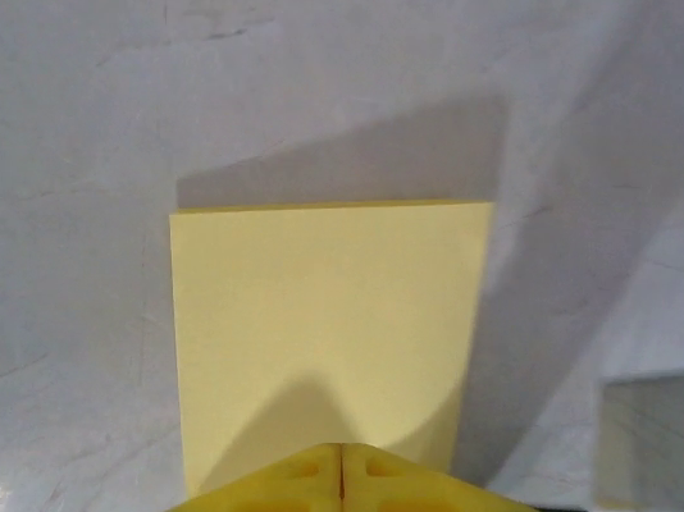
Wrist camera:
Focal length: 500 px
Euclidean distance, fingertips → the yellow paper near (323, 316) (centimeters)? 5.4
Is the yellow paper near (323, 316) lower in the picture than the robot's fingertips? no
